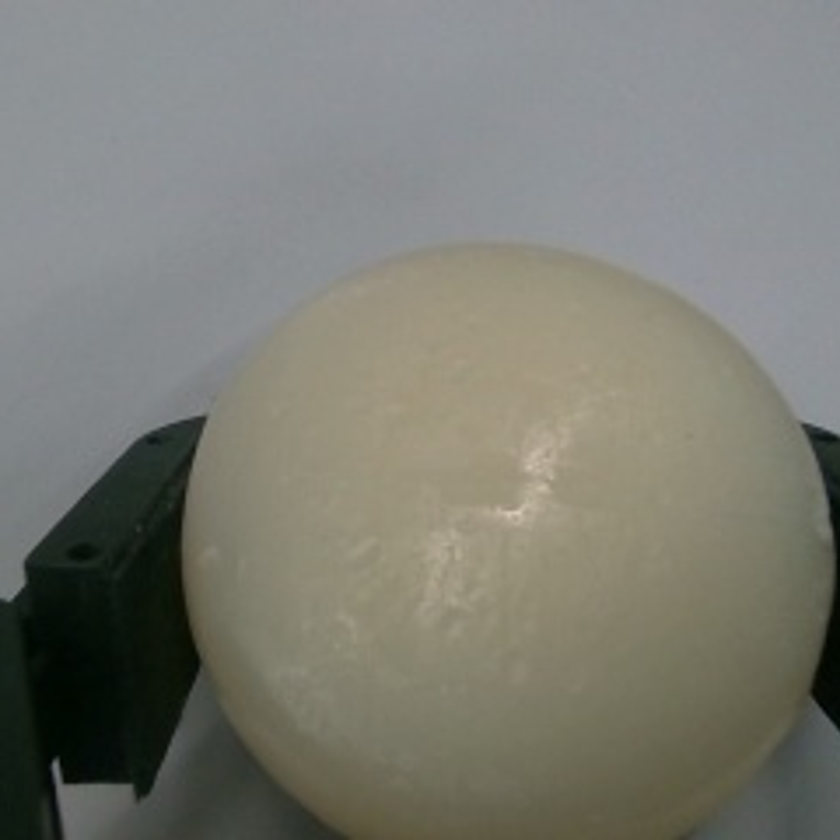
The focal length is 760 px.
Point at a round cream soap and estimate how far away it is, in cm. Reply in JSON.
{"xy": [509, 533], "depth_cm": 6.5}
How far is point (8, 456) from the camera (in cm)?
11.5
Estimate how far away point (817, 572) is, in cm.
7.1
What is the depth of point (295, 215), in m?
0.14
